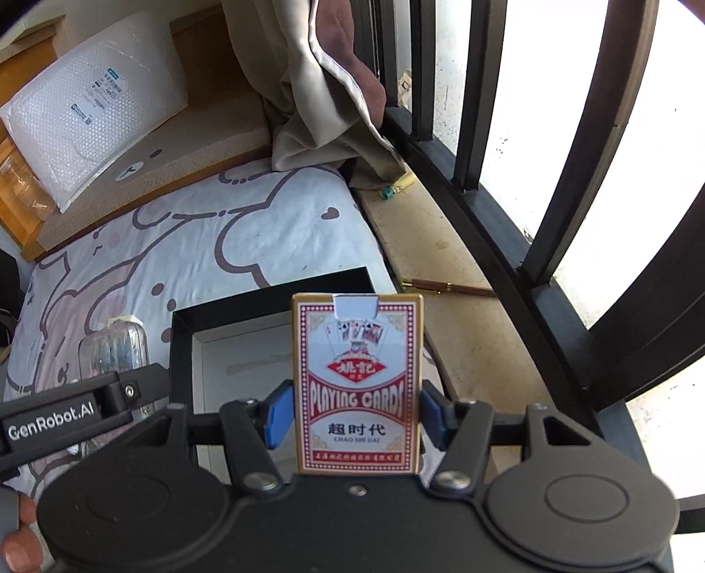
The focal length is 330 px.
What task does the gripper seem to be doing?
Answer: It seems to be picking up a pack of playing cards or placing it in the open black box.
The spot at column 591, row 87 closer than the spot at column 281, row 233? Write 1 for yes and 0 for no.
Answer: 1
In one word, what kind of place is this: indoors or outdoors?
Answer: Indoors
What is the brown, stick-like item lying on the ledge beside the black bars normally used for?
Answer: It looks like a pen, which is normally used for writing.
